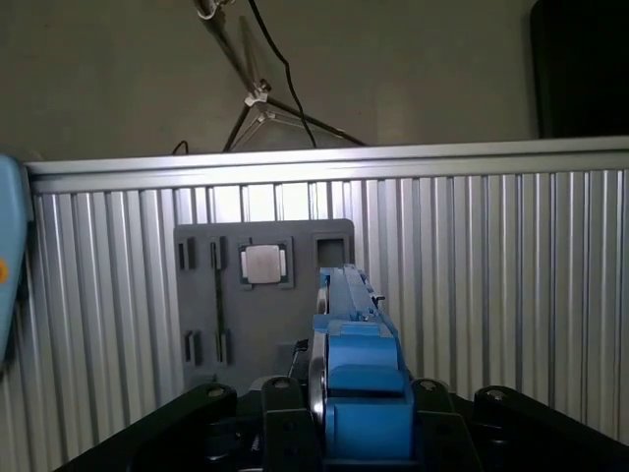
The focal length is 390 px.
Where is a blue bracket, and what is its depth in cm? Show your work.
Pixel: (370, 402)
Edge pixels: (327, 368), (403, 360)
Size in pixels = √((403 − 327)² + (368 − 360)²) = 76 px
Real size ≈ 2.2 cm
Depth = focal length × real size / size in pixels = 390 × 2.2 / 76 = 11.3 cm
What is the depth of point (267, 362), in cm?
45.1
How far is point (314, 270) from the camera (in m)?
0.443
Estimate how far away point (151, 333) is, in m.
0.456
